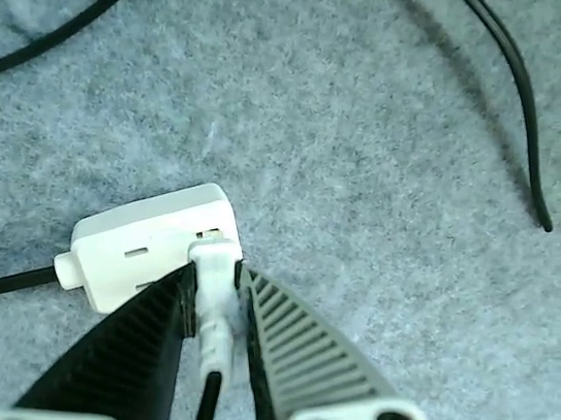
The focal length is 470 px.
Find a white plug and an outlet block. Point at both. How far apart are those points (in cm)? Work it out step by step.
White plug: pixel (214, 310), depth ≈ 12.2 cm
Outlet block: pixel (143, 244), depth ≈ 13.9 cm
Offset across the image ≈ 2.7 cm
Depth offset = 13.9 - 12.2 = 1.7 cm
Straight-line distance = √(offset across the image² + depth offset²) = √(2.7² + 1.7²) = 3.2 cm
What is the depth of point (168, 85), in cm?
13.8
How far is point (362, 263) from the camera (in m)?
0.174
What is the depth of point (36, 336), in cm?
16.2
